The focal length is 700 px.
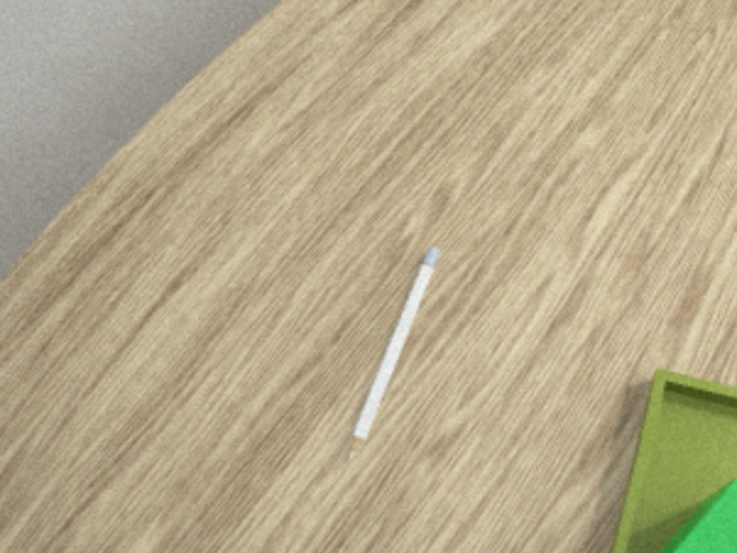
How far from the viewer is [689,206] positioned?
1.194ft

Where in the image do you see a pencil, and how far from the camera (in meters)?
[392,348], 0.348 meters

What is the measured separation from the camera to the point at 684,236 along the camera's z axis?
0.36 metres

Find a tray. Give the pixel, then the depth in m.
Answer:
[674,485], 0.291 m

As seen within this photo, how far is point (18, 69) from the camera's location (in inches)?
24.39

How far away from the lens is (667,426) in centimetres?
30.5

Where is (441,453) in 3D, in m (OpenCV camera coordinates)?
(0.034, 0.085, 0.324)

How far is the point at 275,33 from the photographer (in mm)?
493

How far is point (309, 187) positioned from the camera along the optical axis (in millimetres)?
415

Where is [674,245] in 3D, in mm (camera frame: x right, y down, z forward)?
(166, -17, 354)

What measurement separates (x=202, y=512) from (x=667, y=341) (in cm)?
25.0

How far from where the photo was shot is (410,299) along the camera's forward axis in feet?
1.18

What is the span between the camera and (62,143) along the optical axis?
0.71 meters
